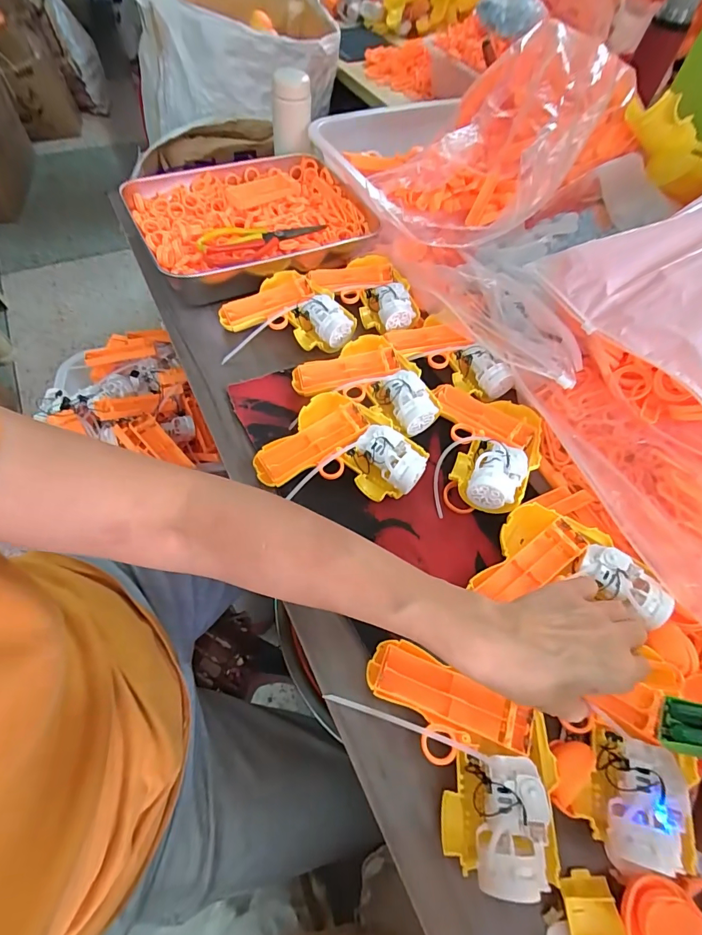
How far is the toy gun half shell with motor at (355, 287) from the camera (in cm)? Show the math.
Edge pixels: (306, 275), (421, 320)
True size ≈ 15.6 cm
Apparent size = √((421 - 306)² + (320 - 275)²) = 123 px
Focal length ≈ 420 px
Depth = focal length × true size / apparent size = 420 × 15.6 / 123 = 53.3 cm
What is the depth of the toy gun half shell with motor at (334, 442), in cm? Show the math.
Edge pixels: (255, 454), (422, 476)
True size ≈ 16.0 cm
Apparent size = √((422 - 255)² + (476 - 454)²) = 168 px
Depth = focal length × true size / apparent size = 420 × 16.0 / 168 = 40.0 cm
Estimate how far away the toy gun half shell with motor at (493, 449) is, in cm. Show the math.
Edge pixels: (459, 388), (459, 513)
True size ≈ 12.5 cm
Apparent size = 513 - 388 = 125 px
Depth = focal length × true size / apparent size = 420 × 12.5 / 125 = 42.0 cm
